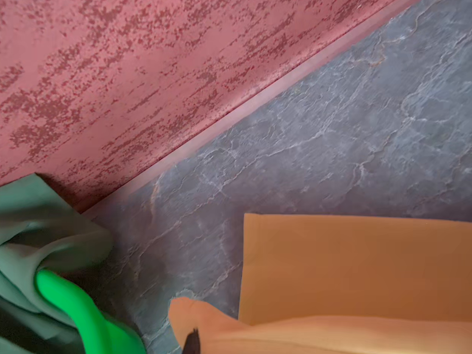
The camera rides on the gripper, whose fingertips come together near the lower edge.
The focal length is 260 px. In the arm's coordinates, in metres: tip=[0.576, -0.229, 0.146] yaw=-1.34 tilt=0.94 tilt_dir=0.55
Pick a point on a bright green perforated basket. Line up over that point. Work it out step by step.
Bright green perforated basket: at (120, 338)
Where the gripper would land: (268, 329)
Error right in the image ≈ -0.109 m
Error up in the image ≈ -0.006 m
Image right, in the arm's axes = (cos(yaw), sin(yaw)) = (cos(-1.34), sin(-1.34)) = (0.229, -0.973)
Image up, in the arm's axes = (-sin(yaw), cos(yaw)) = (0.973, 0.229)
Move = error right * image right + error up * image up = -0.109 * (0.229, -0.973) + (-0.006) * (0.973, 0.229) = (-0.031, 0.105) m
New position = tip + move = (0.576, -0.229) + (-0.031, 0.105) = (0.545, -0.124) m
Distance to move = sqrt((-0.031)^2 + 0.105^2) = 0.109 m
Lined up to begin with (within 0.02 m)? 0.109 >= 0.02, so no
